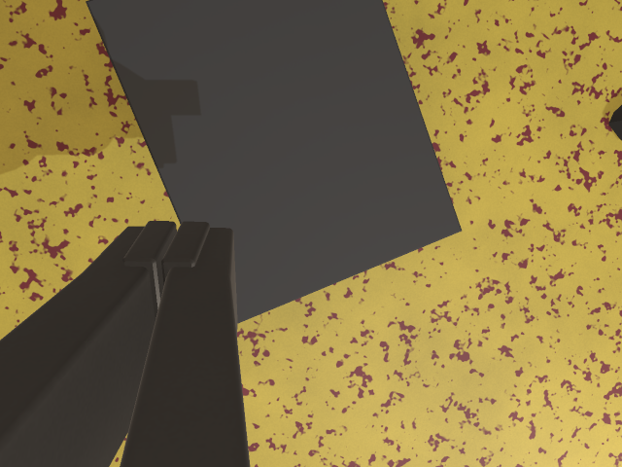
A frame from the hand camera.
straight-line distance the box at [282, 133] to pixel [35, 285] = 13 cm.
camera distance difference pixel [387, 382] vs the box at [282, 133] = 5 cm.
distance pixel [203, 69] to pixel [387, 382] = 16 cm.
